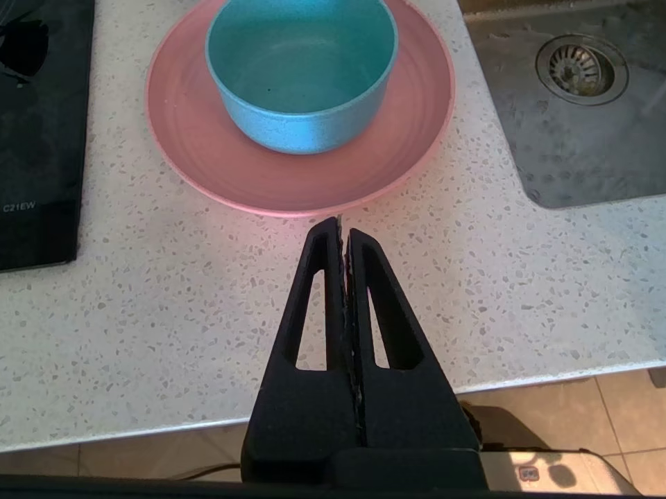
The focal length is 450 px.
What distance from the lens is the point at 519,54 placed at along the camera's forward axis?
1.082 feet

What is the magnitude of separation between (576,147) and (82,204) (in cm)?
32.0

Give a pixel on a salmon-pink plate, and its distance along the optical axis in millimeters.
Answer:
(267, 180), 270 millimeters

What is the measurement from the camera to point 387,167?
274mm

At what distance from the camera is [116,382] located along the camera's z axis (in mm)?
239

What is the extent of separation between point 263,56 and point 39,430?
26.5 cm

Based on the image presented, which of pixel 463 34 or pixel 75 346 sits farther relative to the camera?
pixel 463 34

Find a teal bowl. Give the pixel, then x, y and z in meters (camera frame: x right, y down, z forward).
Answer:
(301, 75), at (-0.021, -0.116, 0.299)

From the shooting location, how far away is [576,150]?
0.983 ft

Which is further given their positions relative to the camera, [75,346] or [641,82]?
[641,82]

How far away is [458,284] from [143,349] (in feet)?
0.602

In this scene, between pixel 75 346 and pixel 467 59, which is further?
pixel 467 59

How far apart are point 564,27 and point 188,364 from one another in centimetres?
34.9

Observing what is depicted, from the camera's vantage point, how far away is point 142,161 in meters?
0.288

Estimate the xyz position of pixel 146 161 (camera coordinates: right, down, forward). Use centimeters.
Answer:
(-12.3, -5.8, 28.8)

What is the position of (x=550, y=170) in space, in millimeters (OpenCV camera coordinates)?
(136, -49, 293)

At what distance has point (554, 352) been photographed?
0.822 ft

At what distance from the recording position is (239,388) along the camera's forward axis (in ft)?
0.786

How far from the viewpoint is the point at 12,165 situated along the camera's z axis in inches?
11.20
